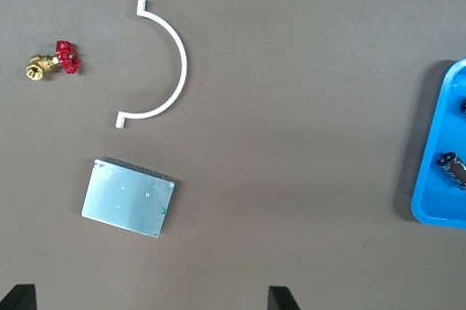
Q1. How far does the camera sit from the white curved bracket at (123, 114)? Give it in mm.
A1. About 610 mm from the camera.

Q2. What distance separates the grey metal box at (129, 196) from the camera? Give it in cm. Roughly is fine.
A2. Roughly 62 cm.

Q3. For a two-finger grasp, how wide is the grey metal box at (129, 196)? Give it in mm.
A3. Maybe 130 mm.

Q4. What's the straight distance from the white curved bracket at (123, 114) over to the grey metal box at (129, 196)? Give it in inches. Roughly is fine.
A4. Around 5 in, point to point.

